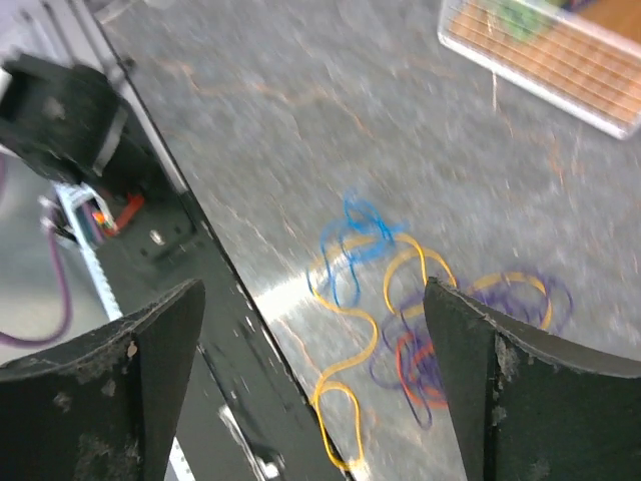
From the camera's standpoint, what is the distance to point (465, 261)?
341 millimetres

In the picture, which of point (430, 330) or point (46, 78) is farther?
point (46, 78)

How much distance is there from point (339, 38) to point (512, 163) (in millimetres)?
226

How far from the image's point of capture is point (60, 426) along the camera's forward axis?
66mm

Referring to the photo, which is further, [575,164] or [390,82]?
[390,82]

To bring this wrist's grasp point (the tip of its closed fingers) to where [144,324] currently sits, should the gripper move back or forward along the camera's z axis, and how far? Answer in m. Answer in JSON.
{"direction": "back", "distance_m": 0.048}

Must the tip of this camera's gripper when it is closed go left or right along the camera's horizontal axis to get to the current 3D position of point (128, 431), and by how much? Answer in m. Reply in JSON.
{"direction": "left", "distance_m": 0.042}

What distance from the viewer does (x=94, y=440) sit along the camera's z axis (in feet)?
0.249

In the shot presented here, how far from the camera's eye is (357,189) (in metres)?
0.374

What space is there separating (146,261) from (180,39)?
270mm

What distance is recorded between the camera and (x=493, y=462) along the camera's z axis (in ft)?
0.310

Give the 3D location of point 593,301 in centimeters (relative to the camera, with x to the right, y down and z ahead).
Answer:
(22.4, 4.9, 31.6)

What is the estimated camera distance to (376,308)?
34.3 cm

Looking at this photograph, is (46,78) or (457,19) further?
(457,19)

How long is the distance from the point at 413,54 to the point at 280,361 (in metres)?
0.332

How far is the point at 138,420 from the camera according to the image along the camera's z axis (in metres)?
0.095

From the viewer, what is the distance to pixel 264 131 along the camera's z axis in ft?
1.337

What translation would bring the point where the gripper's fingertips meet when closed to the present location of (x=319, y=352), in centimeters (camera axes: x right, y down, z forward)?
(0.3, 7.9, 19.2)

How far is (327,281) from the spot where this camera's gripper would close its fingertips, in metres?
0.208

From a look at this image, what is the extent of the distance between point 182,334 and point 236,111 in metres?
0.342

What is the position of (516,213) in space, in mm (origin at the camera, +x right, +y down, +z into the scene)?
(175, -24, 344)

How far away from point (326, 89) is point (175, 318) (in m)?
0.345

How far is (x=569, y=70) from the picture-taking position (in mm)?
349

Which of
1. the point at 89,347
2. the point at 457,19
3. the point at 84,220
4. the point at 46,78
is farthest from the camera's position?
the point at 84,220

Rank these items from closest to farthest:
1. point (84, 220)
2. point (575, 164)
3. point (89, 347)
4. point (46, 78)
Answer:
point (89, 347)
point (46, 78)
point (575, 164)
point (84, 220)

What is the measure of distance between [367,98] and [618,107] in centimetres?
22.3

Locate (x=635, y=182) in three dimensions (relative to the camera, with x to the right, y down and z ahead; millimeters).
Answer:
(274, -50, 335)
